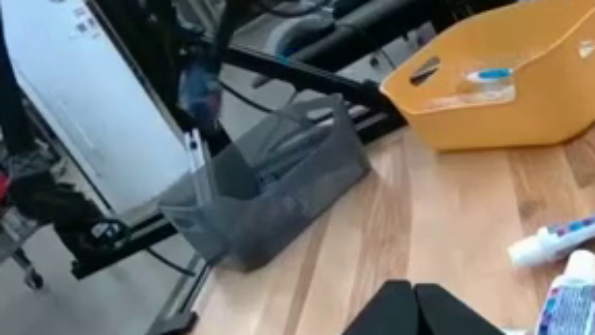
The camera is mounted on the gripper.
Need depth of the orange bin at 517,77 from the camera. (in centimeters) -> 49.8 centimeters
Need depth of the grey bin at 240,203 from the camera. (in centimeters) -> 62.8 centimeters
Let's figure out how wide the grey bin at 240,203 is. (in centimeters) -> 19.7 centimeters
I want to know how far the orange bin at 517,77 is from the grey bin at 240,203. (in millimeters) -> 278 millimeters
